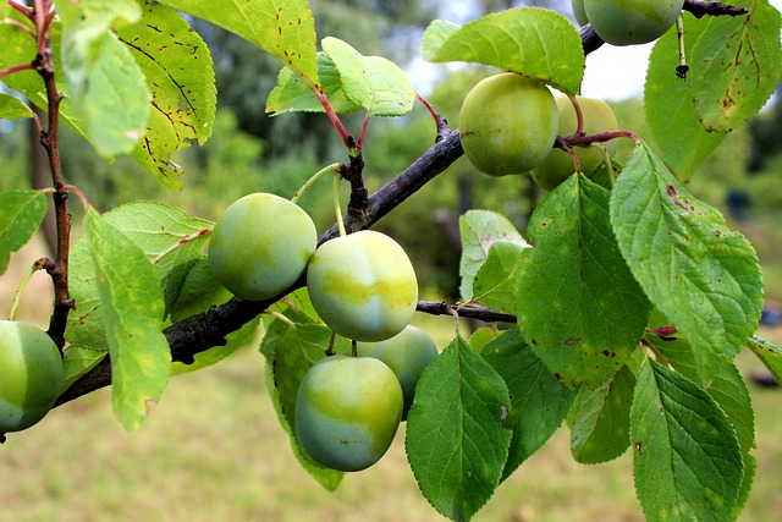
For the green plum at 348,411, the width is 3.8 centimetres.
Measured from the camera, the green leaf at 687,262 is 36.7 centimetres away.
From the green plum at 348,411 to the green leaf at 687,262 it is 12.9 centimetres.
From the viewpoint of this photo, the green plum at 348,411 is 39.9 centimetres away.
